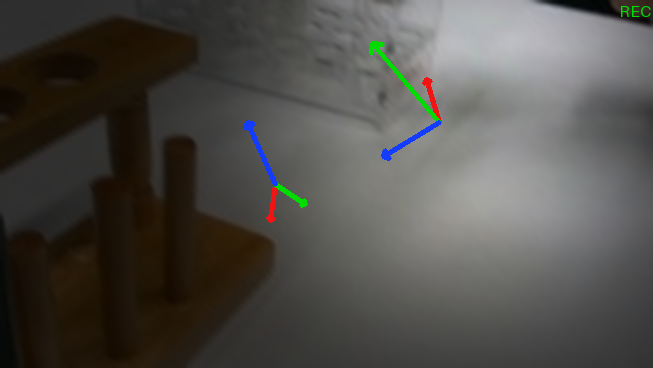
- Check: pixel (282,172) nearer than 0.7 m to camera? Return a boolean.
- true
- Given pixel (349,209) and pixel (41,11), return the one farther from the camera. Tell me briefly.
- Pixel (41,11) is the more distant one.
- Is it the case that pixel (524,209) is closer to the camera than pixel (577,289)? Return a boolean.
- false
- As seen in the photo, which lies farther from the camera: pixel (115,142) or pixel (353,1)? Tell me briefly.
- Pixel (353,1) is deeper.
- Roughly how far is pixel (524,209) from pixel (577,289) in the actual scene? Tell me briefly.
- My estimate is 0.056 m.
